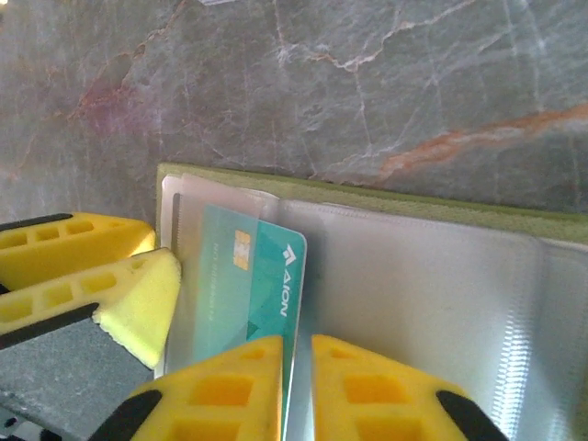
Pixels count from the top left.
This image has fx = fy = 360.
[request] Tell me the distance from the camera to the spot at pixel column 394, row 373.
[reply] 7.0cm
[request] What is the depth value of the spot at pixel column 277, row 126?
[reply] 11.4cm
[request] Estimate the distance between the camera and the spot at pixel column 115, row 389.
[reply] 12.2cm
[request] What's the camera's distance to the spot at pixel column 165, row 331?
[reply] 13.4cm
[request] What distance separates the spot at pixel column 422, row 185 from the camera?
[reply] 8.7cm
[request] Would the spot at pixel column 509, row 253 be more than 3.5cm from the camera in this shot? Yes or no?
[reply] yes
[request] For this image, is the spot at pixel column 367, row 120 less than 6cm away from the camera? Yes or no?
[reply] no
